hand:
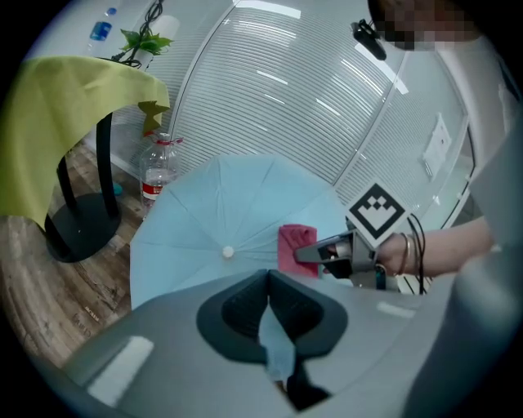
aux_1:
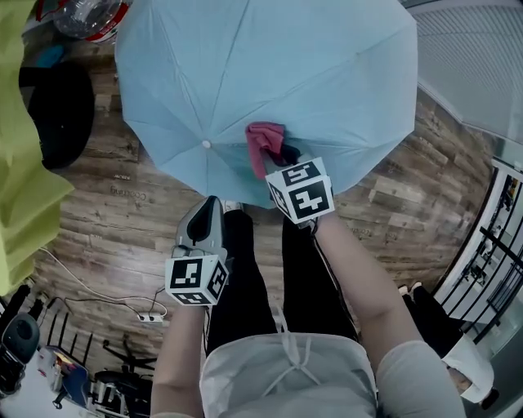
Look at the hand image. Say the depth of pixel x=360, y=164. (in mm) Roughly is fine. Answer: 674 millimetres
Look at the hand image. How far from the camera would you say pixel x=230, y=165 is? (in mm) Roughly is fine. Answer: 400 millimetres
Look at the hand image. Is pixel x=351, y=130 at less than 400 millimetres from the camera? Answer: No
